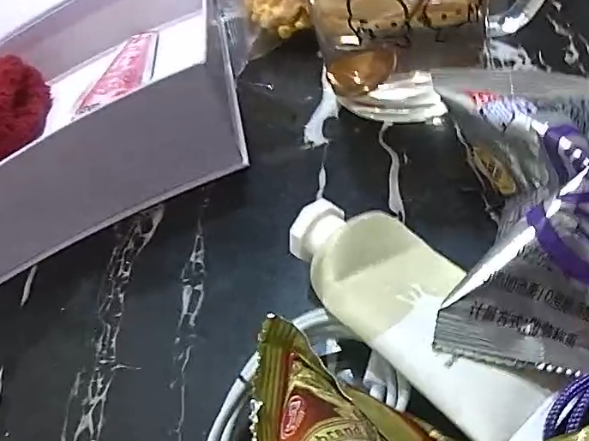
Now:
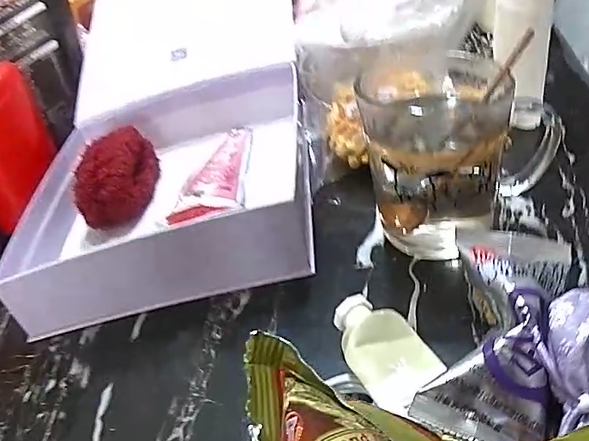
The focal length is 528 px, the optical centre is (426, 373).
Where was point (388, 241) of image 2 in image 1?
[345, 110]
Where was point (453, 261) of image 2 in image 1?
[438, 119]
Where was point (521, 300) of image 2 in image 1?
[566, 142]
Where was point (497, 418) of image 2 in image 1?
[568, 325]
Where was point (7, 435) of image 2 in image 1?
out of view
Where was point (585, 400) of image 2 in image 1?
out of view
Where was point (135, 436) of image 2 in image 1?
out of view
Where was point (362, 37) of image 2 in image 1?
out of view
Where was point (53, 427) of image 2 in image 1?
out of view
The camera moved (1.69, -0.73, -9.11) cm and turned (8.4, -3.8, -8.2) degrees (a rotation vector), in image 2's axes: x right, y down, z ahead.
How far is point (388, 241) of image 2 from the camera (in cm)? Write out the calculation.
Match in image 1: (345, 110)
Lens distortion: too large to triangulate
Depth by eye ≈ 33.3 cm
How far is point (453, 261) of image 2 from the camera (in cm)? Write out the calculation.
Match in image 1: (438, 119)
Lens distortion: too large to triangulate
Depth by eye ≈ 32.1 cm
